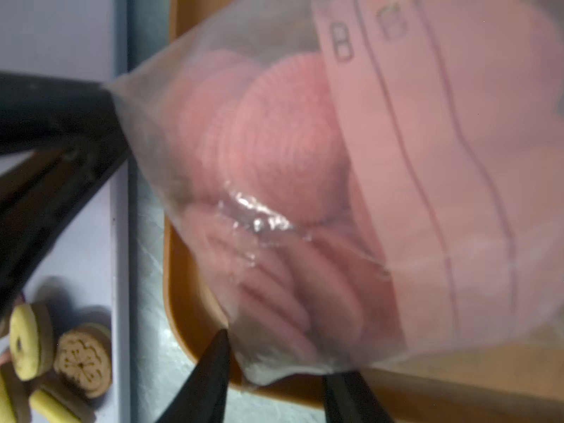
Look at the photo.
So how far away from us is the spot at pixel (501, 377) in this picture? Looks like 9.6 cm.
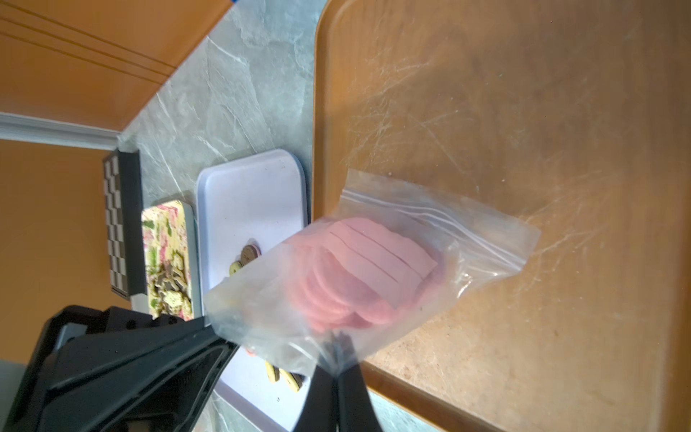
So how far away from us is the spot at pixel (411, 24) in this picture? Looks like 17.7 cm.
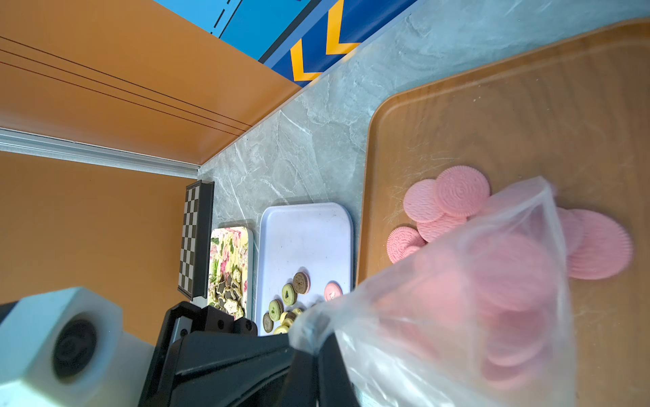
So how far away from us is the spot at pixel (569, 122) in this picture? Looks like 16.6 cm.
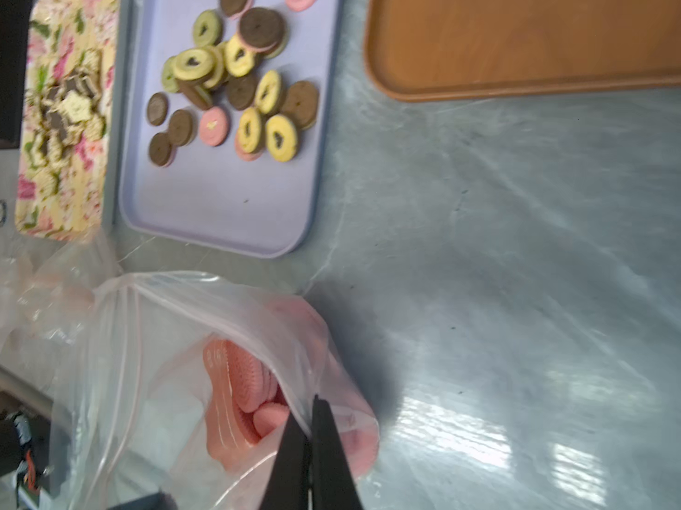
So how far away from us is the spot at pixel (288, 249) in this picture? Looks like 22.7 cm.
